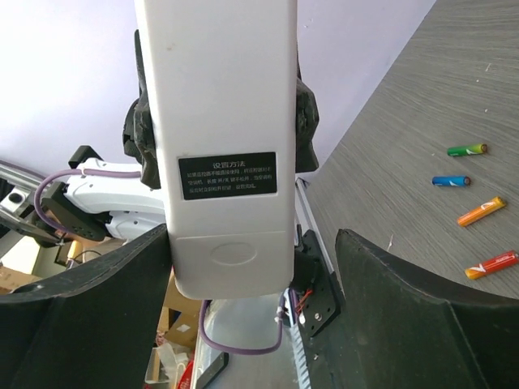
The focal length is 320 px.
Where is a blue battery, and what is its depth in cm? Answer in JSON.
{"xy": [446, 180], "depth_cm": 34.9}
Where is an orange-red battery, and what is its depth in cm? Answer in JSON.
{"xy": [483, 267], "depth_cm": 27.1}
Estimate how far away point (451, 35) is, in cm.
47.1
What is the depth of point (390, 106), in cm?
54.3
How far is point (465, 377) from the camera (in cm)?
6.1
